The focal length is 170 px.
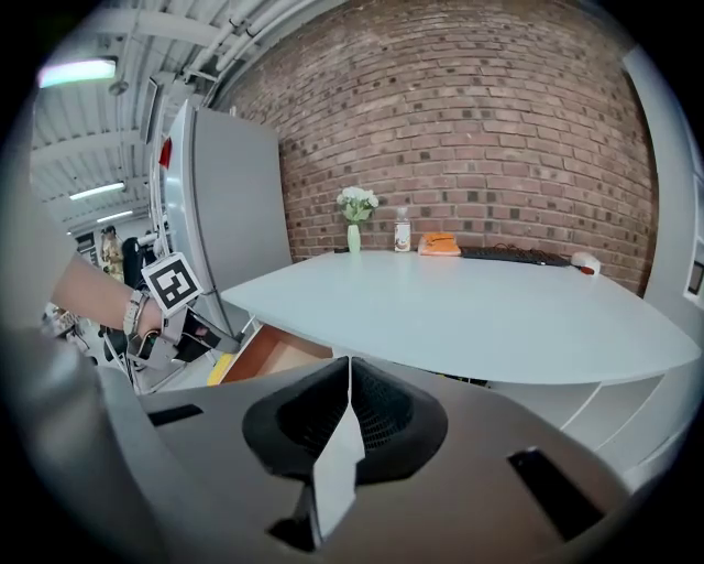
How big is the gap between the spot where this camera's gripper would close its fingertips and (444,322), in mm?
175

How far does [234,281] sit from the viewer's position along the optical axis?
67.8 centimetres

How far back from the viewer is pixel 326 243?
3.049 ft

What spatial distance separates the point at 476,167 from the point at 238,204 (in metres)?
1.03

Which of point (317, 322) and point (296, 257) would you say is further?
point (296, 257)

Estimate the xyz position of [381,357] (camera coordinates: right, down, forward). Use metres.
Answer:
(0.033, 0.089, 0.181)

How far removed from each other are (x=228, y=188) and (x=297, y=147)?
1.583 feet

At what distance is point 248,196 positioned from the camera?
2.243 ft

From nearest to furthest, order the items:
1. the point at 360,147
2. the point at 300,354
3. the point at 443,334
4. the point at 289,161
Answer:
the point at 443,334
the point at 300,354
the point at 360,147
the point at 289,161

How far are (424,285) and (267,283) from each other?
407 millimetres

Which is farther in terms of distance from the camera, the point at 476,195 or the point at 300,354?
the point at 476,195

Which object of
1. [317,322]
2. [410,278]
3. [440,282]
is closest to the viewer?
[317,322]

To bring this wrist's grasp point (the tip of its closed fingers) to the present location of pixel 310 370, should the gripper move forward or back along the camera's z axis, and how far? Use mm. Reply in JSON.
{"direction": "back", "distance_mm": 19}

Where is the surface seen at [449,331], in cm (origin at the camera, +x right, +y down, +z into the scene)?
(12.7, 6.7, 19.7)

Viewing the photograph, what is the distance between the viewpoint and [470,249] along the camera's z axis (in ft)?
1.85

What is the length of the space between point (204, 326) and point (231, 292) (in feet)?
0.78

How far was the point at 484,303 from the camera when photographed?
0.24 meters

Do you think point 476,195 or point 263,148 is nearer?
point 476,195

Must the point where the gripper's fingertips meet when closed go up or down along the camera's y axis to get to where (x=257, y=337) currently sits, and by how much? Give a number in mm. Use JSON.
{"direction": "down", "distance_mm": 125}

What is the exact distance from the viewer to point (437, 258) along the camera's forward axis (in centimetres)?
55.3

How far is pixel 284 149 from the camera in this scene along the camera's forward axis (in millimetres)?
835

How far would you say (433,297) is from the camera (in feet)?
0.94

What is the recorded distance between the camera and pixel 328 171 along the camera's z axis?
77.2 centimetres

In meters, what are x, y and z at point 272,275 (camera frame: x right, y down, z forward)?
(-0.265, -0.014, 0.519)

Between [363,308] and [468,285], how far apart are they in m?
0.24

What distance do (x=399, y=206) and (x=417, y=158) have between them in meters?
0.22

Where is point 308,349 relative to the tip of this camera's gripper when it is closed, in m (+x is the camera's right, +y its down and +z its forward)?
(-0.124, 0.154, 0.361)
